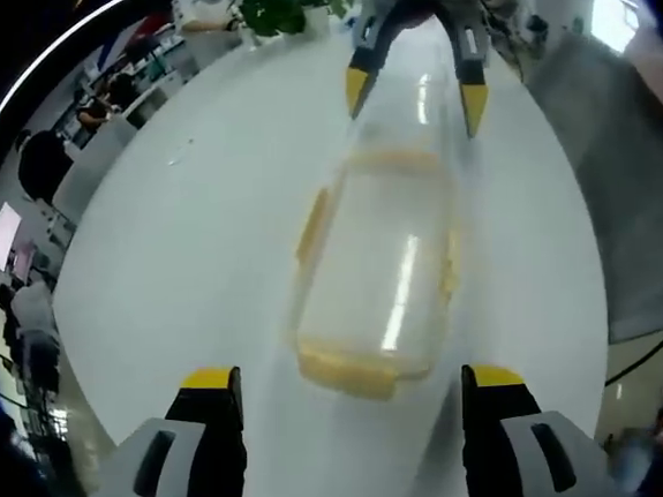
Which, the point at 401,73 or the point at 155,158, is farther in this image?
the point at 155,158

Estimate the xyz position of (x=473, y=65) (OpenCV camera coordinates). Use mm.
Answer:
(109, -149, 129)

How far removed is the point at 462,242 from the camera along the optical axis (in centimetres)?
17.0

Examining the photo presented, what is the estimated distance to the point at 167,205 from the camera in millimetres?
300

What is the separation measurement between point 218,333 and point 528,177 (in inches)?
12.99

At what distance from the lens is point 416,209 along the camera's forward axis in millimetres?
193

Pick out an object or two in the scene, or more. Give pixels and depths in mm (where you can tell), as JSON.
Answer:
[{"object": "clear plastic container", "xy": [375, 272]}, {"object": "potted plant", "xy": [281, 7]}, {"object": "white table", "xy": [183, 254], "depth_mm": 242}]

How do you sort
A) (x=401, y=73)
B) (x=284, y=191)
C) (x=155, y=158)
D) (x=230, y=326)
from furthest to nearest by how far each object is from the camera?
1. (x=155, y=158)
2. (x=401, y=73)
3. (x=284, y=191)
4. (x=230, y=326)

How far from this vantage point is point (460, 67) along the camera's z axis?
13.6 centimetres

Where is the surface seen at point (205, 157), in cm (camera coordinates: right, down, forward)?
(-19.8, -14.1, 32.8)

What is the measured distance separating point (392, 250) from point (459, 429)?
0.142 metres

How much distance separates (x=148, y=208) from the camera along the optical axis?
321 millimetres

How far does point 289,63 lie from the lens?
45.9 centimetres

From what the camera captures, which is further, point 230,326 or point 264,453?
point 230,326

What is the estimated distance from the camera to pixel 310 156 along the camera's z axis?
0.841ft

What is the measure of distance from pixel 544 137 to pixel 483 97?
0.156 meters

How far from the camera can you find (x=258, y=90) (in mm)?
410
